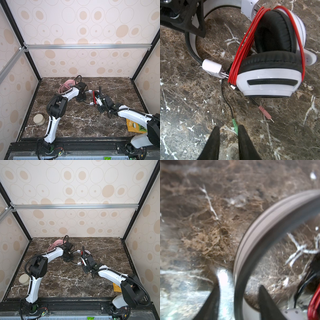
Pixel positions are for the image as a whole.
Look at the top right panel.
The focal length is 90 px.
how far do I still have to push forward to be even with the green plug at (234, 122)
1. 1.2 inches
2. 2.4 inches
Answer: 2.
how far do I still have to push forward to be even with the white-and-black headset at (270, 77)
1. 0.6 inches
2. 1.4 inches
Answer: 2.
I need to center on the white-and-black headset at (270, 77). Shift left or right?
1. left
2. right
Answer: 2.
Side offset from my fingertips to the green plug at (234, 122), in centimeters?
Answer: 1.3 centimeters to the right.
